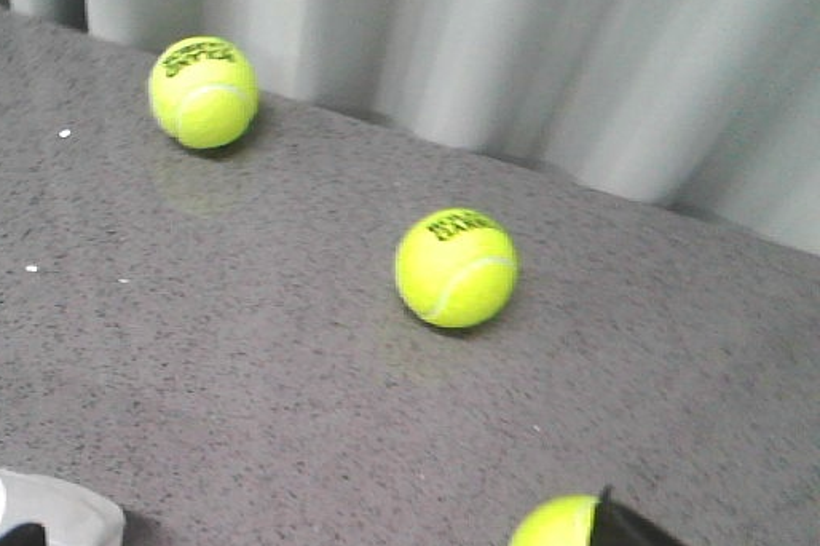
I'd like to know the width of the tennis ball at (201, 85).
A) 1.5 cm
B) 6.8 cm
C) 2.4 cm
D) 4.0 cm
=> B) 6.8 cm
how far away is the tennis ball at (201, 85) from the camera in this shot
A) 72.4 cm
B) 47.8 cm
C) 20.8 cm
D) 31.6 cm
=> B) 47.8 cm
